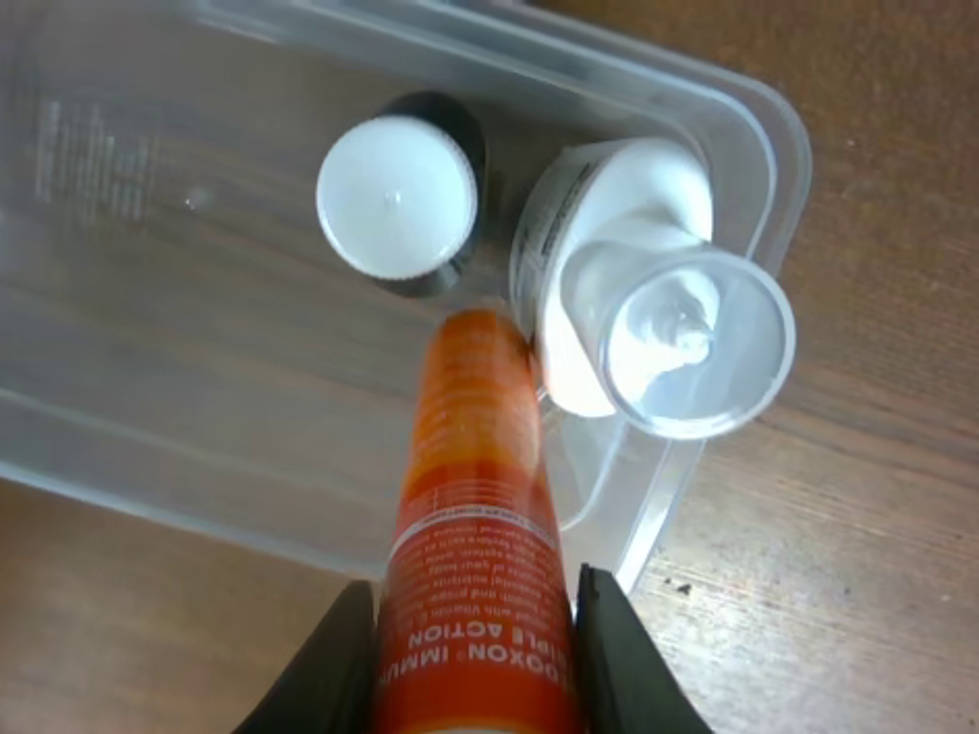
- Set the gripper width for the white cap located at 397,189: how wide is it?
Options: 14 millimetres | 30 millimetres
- 30 millimetres
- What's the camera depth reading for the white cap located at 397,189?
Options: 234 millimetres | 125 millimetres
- 125 millimetres
